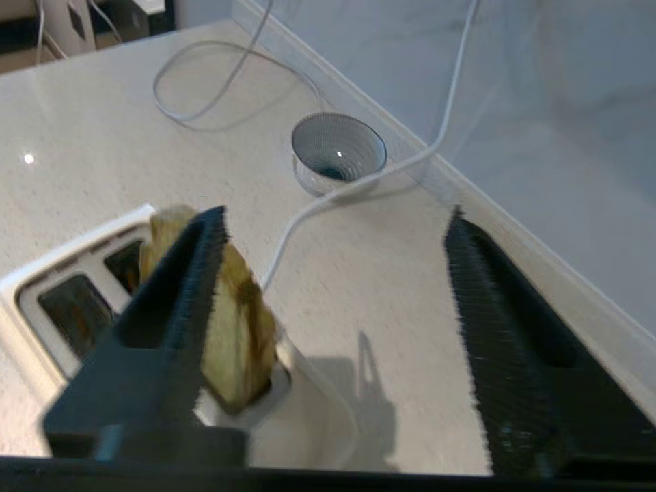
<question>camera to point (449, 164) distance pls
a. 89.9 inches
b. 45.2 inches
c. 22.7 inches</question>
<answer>c</answer>
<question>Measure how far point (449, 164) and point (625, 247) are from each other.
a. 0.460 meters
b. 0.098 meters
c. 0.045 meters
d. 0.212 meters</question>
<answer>d</answer>
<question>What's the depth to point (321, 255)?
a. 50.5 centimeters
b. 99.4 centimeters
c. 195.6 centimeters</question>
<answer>a</answer>
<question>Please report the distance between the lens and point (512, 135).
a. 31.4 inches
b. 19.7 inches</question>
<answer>b</answer>
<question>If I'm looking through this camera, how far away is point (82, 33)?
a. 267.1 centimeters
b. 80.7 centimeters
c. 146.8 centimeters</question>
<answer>c</answer>
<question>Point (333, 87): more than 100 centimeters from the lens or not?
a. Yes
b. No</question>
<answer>b</answer>
